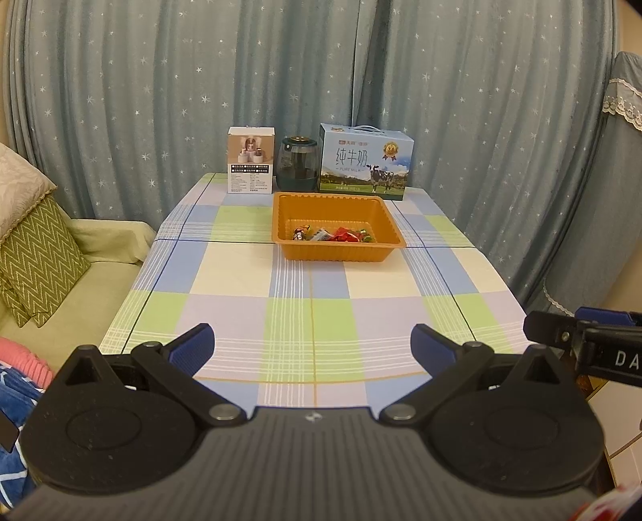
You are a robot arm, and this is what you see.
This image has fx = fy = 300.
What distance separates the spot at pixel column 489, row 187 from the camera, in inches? Around 46.6 in.
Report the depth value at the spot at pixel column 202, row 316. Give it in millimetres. Roughly 466 mm from the viewpoint.
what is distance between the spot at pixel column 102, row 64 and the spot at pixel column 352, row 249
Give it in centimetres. About 115.3 cm.
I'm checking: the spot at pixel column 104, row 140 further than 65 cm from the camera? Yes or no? Yes
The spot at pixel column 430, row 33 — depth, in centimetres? Its depth is about 77.4 cm.
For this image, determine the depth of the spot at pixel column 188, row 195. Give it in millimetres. I'd estimate 828 mm.
